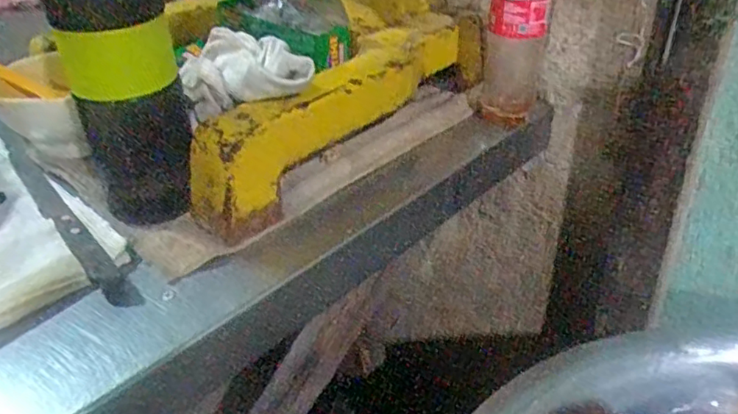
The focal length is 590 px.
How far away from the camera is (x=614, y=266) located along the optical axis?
624 millimetres

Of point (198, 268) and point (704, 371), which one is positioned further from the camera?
point (704, 371)

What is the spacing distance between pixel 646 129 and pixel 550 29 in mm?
139

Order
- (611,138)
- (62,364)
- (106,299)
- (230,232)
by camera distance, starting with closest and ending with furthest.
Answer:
(62,364) → (106,299) → (230,232) → (611,138)

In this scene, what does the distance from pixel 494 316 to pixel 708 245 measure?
35.7 centimetres

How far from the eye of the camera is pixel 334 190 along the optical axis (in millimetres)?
491

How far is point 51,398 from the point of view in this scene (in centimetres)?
33.2

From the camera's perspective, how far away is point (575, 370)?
46.3 centimetres

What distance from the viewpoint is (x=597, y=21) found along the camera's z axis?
1.819 ft

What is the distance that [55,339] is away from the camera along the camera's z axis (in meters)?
0.365

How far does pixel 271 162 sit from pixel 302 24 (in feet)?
0.562

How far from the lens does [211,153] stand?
0.415 m

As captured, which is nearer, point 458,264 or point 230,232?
point 230,232

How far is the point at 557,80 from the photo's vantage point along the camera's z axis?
0.617 m

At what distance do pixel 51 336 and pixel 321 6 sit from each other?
1.138 feet

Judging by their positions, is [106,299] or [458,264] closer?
[106,299]

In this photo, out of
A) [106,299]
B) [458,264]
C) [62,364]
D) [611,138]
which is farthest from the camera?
[458,264]

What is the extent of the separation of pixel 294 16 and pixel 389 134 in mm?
138

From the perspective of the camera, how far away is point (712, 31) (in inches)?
17.44

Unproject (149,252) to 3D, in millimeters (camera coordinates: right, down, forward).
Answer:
(-156, 33, 423)

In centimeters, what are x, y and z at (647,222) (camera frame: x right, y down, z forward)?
(26.8, 1.5, 56.4)

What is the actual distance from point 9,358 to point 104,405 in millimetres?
69

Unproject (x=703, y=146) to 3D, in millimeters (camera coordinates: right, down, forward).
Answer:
(305, -55, 535)
